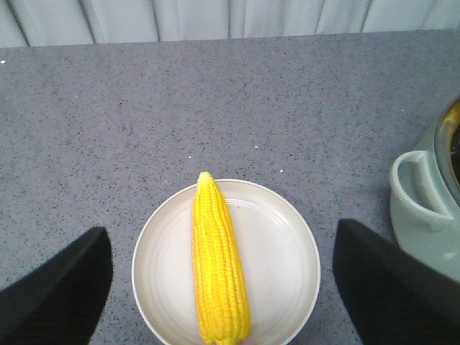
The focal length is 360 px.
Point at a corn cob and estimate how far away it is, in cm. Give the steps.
Location: (221, 300)
Opposite edges: (192, 262), (238, 255)
Apparent size = sqrt((238 - 192)^2 + (262 - 255)^2) = 47 px
True size: about 4.7 cm
Depth = focal length * true size / apparent size = 360 * 4.7 / 47 = 36.0 cm
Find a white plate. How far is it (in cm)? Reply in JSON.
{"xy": [277, 246], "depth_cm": 40.2}
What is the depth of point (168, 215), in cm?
42.0
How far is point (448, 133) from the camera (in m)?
0.348
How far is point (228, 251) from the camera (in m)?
0.360
